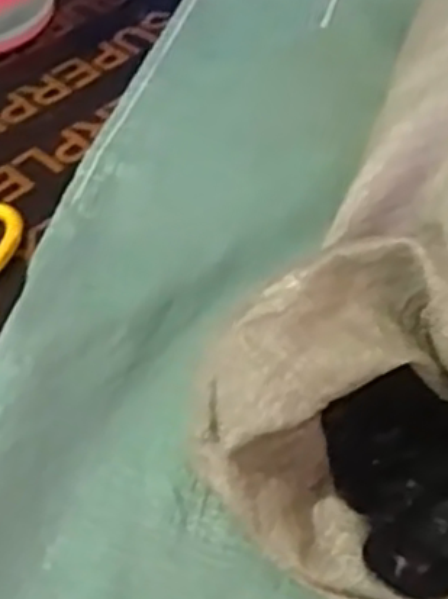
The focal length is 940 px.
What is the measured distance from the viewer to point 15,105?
827 millimetres

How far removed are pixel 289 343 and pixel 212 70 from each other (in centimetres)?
41.8

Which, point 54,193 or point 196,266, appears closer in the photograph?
point 196,266

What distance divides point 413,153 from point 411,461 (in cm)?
18.3

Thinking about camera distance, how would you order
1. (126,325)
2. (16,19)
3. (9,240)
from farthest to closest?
(16,19)
(9,240)
(126,325)

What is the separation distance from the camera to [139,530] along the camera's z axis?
0.54 meters

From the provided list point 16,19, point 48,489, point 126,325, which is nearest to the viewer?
point 48,489

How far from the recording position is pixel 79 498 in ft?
1.86

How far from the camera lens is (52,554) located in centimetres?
54.7

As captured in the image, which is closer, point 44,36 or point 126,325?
point 126,325

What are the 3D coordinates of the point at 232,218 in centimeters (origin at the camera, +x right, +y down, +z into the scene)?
(0.7, -6.1, 71.0)

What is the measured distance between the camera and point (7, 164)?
77.7cm

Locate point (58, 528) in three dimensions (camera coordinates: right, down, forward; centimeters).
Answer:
(-9.5, 13.3, 55.7)

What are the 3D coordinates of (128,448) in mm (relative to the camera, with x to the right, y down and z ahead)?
(-59, 92, 587)

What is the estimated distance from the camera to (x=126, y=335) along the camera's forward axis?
0.63m

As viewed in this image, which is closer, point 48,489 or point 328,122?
point 48,489

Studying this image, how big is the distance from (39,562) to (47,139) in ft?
1.26

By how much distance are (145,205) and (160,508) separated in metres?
0.26

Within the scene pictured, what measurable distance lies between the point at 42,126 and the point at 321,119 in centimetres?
23.6

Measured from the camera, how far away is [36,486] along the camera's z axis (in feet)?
1.84

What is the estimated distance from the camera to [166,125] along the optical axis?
2.585 feet

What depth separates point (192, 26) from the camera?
880 mm

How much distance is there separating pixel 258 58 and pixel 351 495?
0.45 metres
